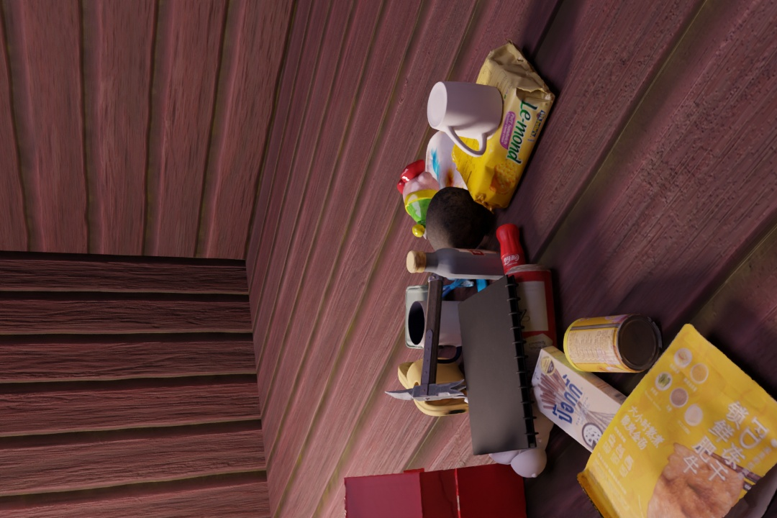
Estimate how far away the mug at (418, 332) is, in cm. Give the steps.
Edges: (445, 301), (444, 363)
Actual span across the line of sight ≈ 11.1 cm
Span in the image = √((445 − 444)² + (363 − 301)²) = 62 px
Focal length ≈ 660 px
Depth = focal length × actual span ÷ span in the image = 660 × 11.1 ÷ 62 = 118.2 cm
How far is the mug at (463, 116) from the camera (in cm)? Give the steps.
Edges: (426, 115), (502, 115)
Actual span across the line of sight ≈ 11.3 cm
Span in the image = 502 − 426 = 76 px
Depth = focal length × actual span ÷ span in the image = 660 × 11.3 ÷ 76 = 98.1 cm
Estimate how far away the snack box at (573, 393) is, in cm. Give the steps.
Edges: (534, 370), (610, 422)
Actual span across the line of sight ≈ 11.6 cm
Span in the image = √((610 − 534)² + (422 − 370)²) = 92 px
Depth = focal length × actual span ÷ span in the image = 660 × 11.6 ÷ 92 = 83.2 cm
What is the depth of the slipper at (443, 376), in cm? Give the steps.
Edges: (397, 379), (463, 379)
Actual span across the line of sight ≈ 12.0 cm
Span in the image = 463 − 397 = 66 px
Depth = focal length × actual span ÷ span in the image = 660 × 12.0 ÷ 66 = 120.0 cm
